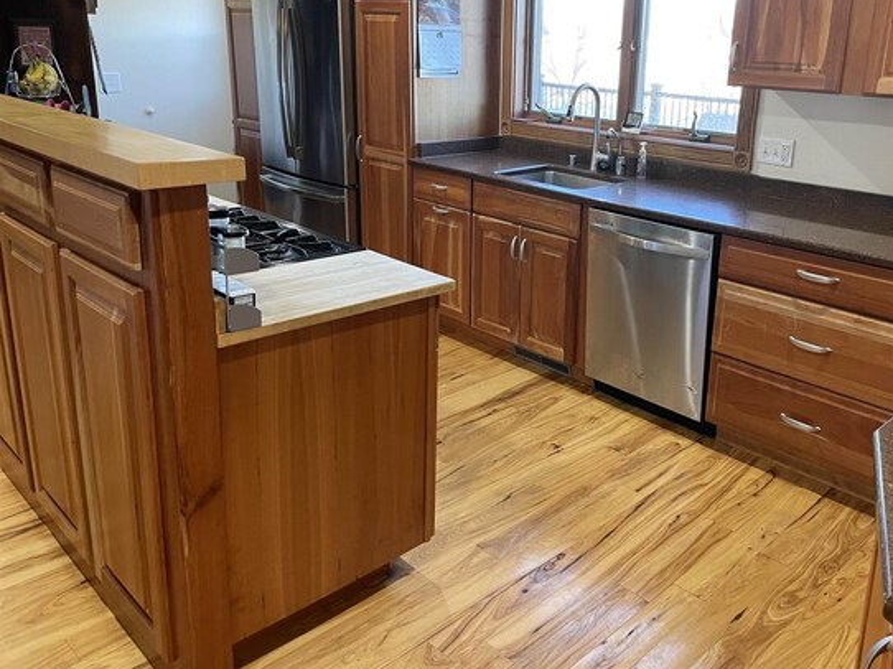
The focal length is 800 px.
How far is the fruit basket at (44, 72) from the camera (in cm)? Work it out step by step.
Opposite edges: (5, 91), (71, 92)
Physical size ≈ 27.8 cm
Apparent size = √((71 - 5)² + (92 - 91)²) = 66 px
Depth = focal length · physical size / apparent size = 800 · 27.8 / 66 = 337.0 cm
